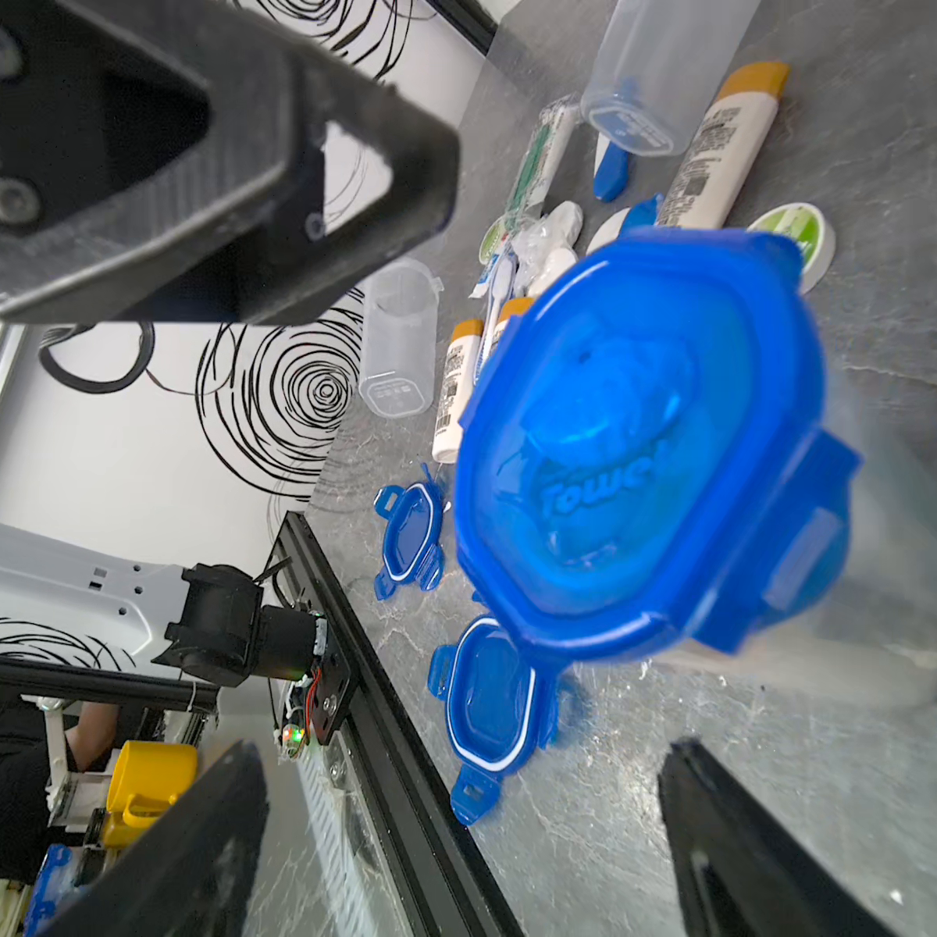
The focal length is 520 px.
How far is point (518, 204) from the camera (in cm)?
42.9
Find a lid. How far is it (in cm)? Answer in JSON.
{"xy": [653, 489], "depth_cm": 8.8}
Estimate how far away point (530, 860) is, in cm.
25.9
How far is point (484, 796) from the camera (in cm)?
28.9
